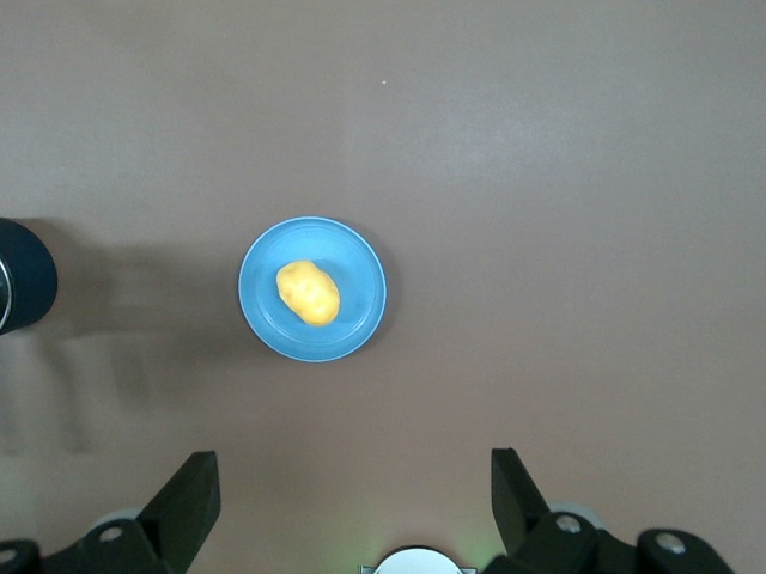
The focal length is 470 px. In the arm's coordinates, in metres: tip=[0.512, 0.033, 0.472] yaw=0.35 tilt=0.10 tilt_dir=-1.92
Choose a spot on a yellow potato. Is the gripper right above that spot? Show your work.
Yellow potato: pixel (306, 287)
Where the gripper would land: (396, 266)
Error right in the image ≈ -0.109 m
Error up in the image ≈ -0.017 m
Image right, in the arm's axes = (cos(yaw), sin(yaw)) = (cos(0.35), sin(0.35)) = (0.939, 0.343)
Image up, in the arm's axes = (-sin(yaw), cos(yaw)) = (-0.343, 0.939)
Move = error right · image right + error up · image up = -0.109 · (0.939, 0.343) + (-0.017) · (-0.343, 0.939) = (-0.097, -0.053) m
Goal = tip + move = (0.512, 0.033) + (-0.097, -0.053) = (0.415, -0.020) m
Length of the move = √((-0.097)² + (-0.053)²) = 0.111 m
Lined up (within 0.02 m)? 0.111 ≥ 0.02, so no
